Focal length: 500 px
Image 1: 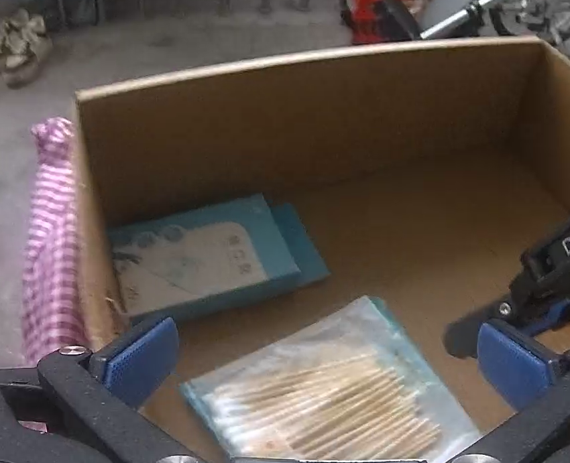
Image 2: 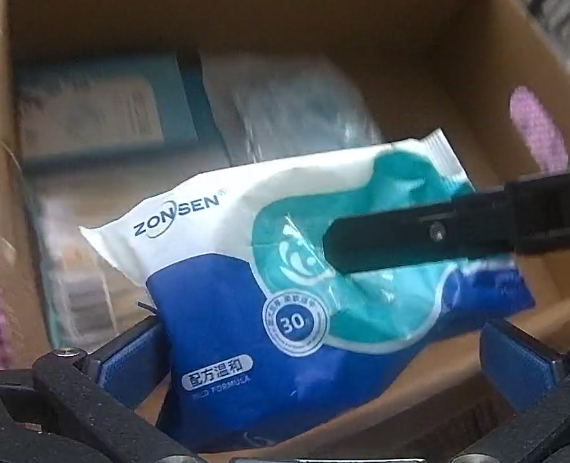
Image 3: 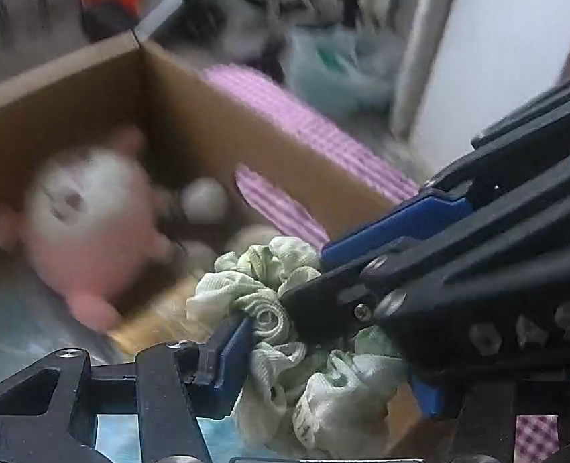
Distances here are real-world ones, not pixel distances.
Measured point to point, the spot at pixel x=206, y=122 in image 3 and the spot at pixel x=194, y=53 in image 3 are 124.9 centimetres apart.
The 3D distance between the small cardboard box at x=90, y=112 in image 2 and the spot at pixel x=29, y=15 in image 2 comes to 7.4 centimetres.
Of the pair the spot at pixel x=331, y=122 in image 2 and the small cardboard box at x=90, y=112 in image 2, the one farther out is the spot at pixel x=331, y=122 in image 2.
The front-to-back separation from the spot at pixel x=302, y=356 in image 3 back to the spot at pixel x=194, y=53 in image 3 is 128.7 centimetres.
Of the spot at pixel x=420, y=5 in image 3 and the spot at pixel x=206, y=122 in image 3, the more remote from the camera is the spot at pixel x=420, y=5 in image 3.
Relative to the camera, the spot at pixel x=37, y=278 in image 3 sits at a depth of 27.3 centimetres.
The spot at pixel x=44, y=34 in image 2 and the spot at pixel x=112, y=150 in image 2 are 9.1 centimetres apart.
